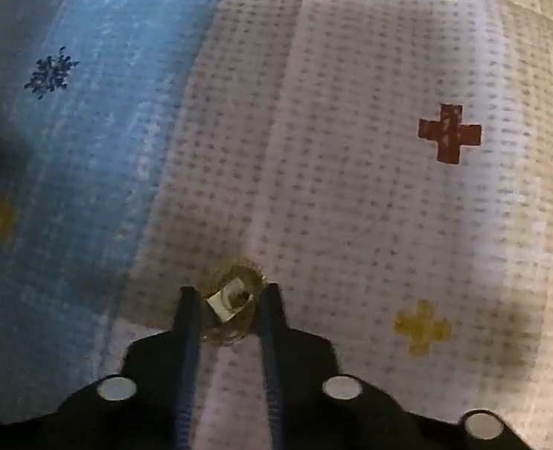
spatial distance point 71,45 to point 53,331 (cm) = 10.3
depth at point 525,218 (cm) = 12.4
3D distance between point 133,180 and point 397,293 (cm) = 8.4
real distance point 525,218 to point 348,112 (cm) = 6.3
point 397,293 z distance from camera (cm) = 12.2
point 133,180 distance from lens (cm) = 13.4
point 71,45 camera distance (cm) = 14.8
